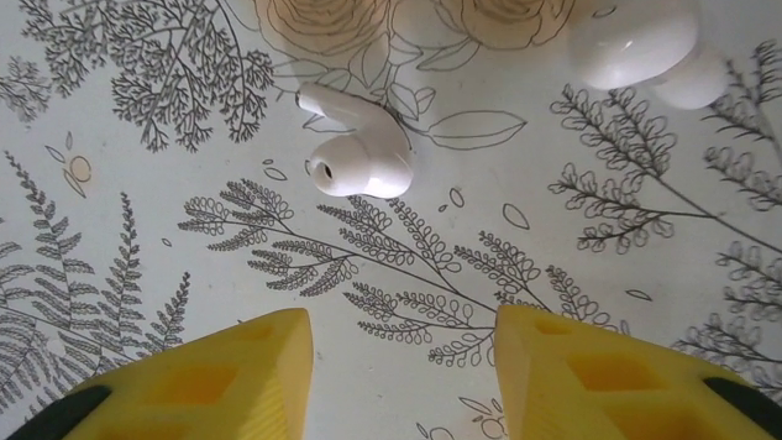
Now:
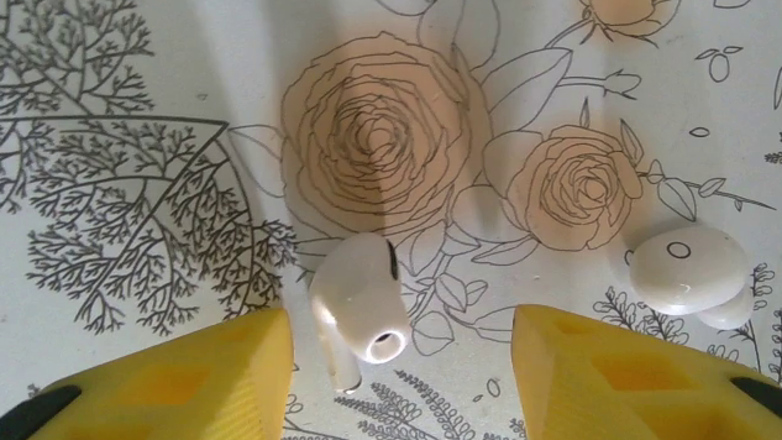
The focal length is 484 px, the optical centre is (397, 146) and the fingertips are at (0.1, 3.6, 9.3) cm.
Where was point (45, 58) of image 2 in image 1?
out of view
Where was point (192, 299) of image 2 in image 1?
[207, 122]
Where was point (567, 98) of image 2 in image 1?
out of view
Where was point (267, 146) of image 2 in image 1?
out of view
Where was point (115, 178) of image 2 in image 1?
[153, 32]
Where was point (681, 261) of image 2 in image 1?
[608, 22]
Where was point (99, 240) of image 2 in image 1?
[148, 80]
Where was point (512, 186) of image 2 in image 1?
out of view
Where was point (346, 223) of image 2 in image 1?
[307, 45]
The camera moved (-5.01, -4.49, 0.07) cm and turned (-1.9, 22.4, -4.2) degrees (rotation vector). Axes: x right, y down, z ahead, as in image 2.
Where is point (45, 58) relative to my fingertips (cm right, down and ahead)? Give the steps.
Same point in image 1: out of view, so can't triangulate
Depth by eye: about 8.4 cm
Right of the camera = (x - centre x) * depth / focal length = (45 - 397) * 8.4 / 484 = -6.1 cm
Down from the camera = (y - centre y) * depth / focal length = (58 - 146) * 8.4 / 484 = -1.5 cm
Offset = (right, down, depth) - fingertips = (-6.1, -1.5, 8.4) - (0.1, 3.6, 9.3) = (-6.2, -5.1, -0.9) cm
Is that point where the fingertips would close? no
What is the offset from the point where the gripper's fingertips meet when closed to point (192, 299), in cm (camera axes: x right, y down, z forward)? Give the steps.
Same point in image 1: (207, 122)
Lens distortion: small
With the camera's turn undone = (207, 122) rotated by (1.9, -22.4, 4.2) degrees = (-65, 70)
Disparity in x = -65 - 192 = -257 px
Pixels from centre = -65 - 397 = -462 px
Depth = (focal length * move right - pixels from centre * move ahead) / disparity = (484 * (-5.01) - (-462) * 0.07) / (-257) = (-2424.84 - (-32.34)) / (-257) = -2392.5 / (-257) = 9.3 cm
Right of the camera = (x - centre x) * depth / focal length = (192 - 397) * 9.3 / 484 = -3.9 cm
Down from the camera = (y - centre y) * depth / focal length = (299 - 146) * 9.3 / 484 = 2.9 cm
Offset = (right, down, depth) - fingertips = (-3.9, 2.9, 9.3) - (0.1, 3.6, 9.3) = (-4.0, -0.7, 0.0) cm
Is that point where the fingertips would close? maybe
